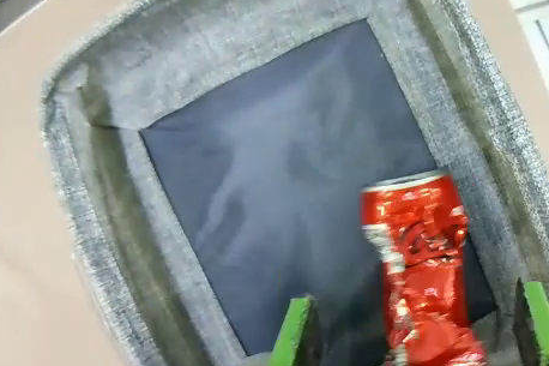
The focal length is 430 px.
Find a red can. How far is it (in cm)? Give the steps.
Location: (422, 282)
Opposite edges: (382, 295), (463, 278)
Apparent span = √((463 − 382)² + (295 − 278)²) = 83 px
True span ≈ 4.4 cm
Distance = focal length × true span ÷ apparent span = 430 × 4.4 ÷ 83 = 22.8 cm
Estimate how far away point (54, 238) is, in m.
0.273
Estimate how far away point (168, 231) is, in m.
0.258
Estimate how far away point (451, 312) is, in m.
0.214
